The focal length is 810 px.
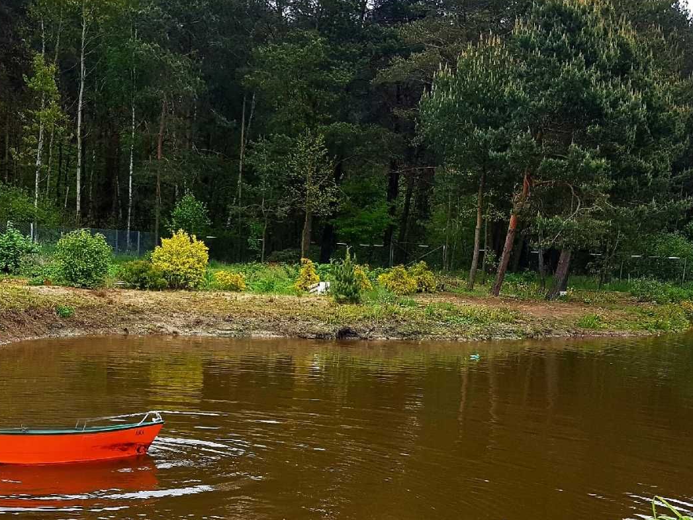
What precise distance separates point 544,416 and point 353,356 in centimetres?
737

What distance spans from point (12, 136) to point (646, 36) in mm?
35092

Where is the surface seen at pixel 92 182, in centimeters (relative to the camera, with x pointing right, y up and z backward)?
(-1548, 462, -5039)

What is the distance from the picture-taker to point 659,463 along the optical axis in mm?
11643

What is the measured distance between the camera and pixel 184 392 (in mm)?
14991

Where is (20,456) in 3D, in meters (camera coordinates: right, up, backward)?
(-4.01, -2.42, -9.80)

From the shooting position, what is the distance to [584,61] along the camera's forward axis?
3306 centimetres

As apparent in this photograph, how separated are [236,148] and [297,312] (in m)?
26.5

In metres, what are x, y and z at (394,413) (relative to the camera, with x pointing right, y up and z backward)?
(0.86, -2.74, -14.31)

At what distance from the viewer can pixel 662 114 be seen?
1348 inches

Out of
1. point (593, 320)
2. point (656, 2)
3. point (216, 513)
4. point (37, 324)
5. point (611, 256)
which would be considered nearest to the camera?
point (216, 513)

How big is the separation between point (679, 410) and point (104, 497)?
11663mm

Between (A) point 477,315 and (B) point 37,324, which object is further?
(A) point 477,315

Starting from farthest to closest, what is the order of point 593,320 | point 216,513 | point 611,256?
point 611,256
point 593,320
point 216,513

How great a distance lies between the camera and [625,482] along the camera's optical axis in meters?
10.6

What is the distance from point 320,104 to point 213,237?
894cm

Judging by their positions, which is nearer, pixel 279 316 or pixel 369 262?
pixel 279 316

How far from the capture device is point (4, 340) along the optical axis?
1992 cm

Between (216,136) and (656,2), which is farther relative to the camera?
(216,136)

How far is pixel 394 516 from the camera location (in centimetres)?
888

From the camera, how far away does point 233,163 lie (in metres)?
49.0

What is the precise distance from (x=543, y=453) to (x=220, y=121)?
121 ft

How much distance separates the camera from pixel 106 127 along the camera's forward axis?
167 ft
